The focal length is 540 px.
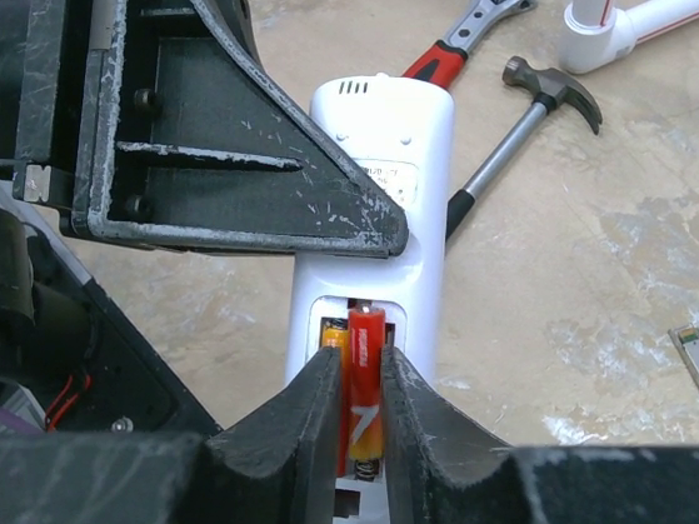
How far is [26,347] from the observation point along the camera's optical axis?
321 millimetres

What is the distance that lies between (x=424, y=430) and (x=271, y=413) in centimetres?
2.7

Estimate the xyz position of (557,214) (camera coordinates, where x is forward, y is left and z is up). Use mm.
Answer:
(356, -138, 32)

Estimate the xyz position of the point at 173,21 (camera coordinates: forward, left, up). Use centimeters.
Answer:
(14.9, 4.8, 6.6)

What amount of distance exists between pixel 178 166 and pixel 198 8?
1.66 inches

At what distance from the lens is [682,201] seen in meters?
0.342

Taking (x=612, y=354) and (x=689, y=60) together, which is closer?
(x=612, y=354)

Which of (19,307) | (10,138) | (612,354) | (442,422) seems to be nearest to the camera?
(442,422)

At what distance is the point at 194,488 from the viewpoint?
0.116 ft

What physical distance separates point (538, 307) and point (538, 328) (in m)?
0.014

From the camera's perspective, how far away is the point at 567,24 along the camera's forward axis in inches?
14.03

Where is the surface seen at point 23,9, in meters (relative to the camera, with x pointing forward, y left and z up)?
(0.158, 0.094, 0.073)

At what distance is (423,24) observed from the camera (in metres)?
0.446

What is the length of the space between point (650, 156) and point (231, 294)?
0.988 ft

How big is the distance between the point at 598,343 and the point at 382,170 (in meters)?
0.228

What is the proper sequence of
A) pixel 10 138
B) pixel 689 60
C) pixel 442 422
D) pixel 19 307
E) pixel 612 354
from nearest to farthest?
pixel 442 422 → pixel 10 138 → pixel 19 307 → pixel 612 354 → pixel 689 60

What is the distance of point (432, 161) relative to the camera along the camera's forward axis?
0.525 feet

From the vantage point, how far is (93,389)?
372mm

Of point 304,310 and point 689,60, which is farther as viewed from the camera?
point 689,60

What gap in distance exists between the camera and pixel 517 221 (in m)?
0.361

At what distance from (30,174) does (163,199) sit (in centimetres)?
3.2

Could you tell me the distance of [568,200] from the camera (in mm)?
359
